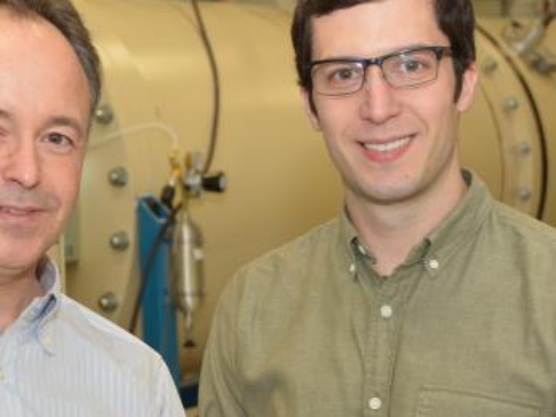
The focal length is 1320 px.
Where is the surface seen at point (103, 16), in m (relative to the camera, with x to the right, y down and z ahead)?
(-0.48, -0.52, 3.60)

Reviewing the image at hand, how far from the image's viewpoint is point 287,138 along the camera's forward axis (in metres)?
3.77

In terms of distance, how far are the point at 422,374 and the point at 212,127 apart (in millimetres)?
1875

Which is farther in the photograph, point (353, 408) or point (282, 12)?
point (282, 12)

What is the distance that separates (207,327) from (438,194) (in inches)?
74.8

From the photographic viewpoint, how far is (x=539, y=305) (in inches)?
69.8

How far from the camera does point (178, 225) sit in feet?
10.9

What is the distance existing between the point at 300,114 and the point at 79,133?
2411 mm

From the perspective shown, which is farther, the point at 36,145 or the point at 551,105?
the point at 551,105

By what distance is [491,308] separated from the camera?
181 centimetres

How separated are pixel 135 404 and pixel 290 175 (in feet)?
7.45

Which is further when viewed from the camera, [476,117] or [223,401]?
[476,117]

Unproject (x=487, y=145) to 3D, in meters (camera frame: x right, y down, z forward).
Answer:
(0.72, -0.22, 4.60)

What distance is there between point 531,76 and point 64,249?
240 cm

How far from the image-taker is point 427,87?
1821 mm

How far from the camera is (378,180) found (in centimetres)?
181

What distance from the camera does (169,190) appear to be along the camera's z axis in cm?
334

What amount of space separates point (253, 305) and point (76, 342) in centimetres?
51

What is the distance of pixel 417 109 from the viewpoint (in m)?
1.81

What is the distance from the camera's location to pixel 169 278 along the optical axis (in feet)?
10.7

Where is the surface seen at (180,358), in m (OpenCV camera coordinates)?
(-0.26, 0.40, 3.54)

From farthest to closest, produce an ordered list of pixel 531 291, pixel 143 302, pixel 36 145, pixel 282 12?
pixel 282 12
pixel 143 302
pixel 531 291
pixel 36 145

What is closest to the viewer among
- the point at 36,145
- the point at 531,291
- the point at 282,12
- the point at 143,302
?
the point at 36,145
